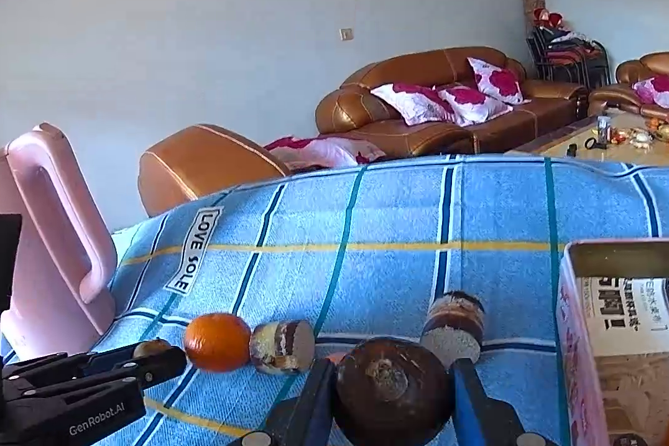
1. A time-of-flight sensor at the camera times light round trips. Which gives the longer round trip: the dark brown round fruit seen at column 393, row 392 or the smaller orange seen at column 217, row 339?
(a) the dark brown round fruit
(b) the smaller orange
(b)
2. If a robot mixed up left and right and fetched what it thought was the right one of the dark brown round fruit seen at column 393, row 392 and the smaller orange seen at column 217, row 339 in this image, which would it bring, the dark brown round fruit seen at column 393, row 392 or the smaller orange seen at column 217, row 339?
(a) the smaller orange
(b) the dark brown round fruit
(a)
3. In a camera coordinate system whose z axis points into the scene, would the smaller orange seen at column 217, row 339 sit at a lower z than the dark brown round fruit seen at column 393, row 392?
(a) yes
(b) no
(b)
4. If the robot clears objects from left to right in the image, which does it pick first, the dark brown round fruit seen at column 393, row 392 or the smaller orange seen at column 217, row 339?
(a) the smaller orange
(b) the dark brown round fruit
(a)
